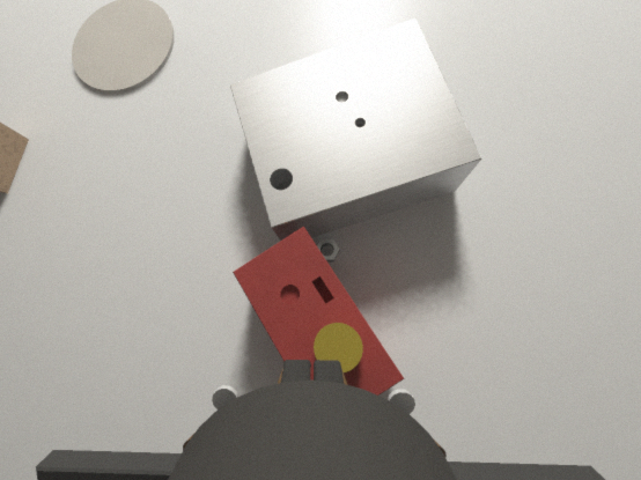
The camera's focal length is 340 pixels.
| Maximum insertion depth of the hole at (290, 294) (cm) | 0.4 cm |
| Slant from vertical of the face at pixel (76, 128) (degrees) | 90° |
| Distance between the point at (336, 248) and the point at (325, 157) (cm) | 6.8 cm |
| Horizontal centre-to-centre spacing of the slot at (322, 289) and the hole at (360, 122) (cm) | 11.4 cm |
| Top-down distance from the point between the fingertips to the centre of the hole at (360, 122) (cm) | 15.3 cm |
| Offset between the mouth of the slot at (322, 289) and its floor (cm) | 0.9 cm |
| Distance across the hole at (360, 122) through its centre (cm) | 0.7 cm |
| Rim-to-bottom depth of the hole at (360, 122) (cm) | 0.7 cm |
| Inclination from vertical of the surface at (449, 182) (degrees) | 0° |
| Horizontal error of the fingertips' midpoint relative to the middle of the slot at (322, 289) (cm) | 4.0 cm |
